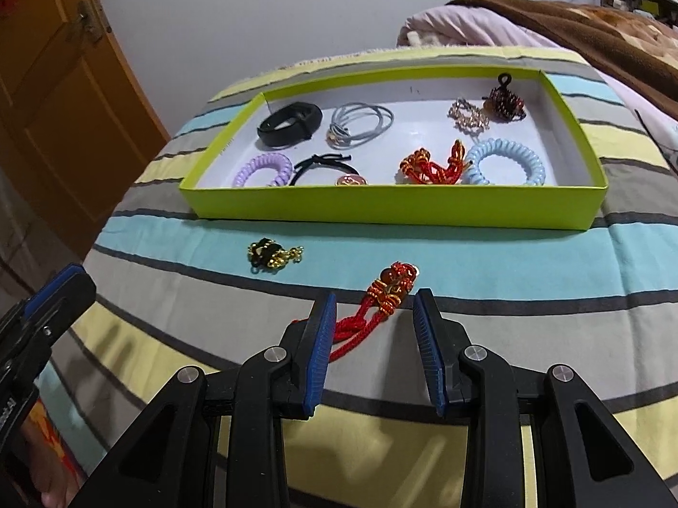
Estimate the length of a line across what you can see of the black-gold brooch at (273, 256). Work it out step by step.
Actual size ~ 1.8 cm
Endpoints: (271, 272), (276, 242)
Size in the image = sqrt((276 - 271)**2 + (272 - 242)**2) = 30 px
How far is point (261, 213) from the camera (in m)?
0.184
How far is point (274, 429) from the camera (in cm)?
5.3
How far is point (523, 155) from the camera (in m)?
0.173
